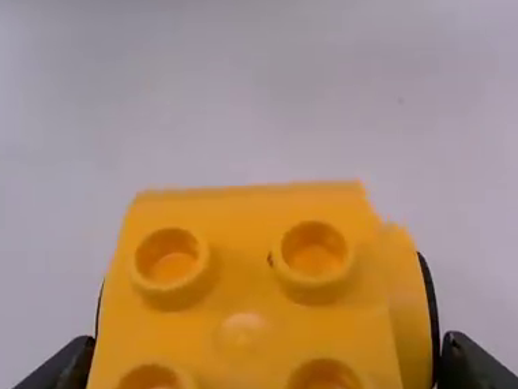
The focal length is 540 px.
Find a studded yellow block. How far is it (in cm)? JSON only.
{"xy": [262, 362], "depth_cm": 7.1}
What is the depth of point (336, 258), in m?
0.08
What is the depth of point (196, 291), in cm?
7.7
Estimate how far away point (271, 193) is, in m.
0.09
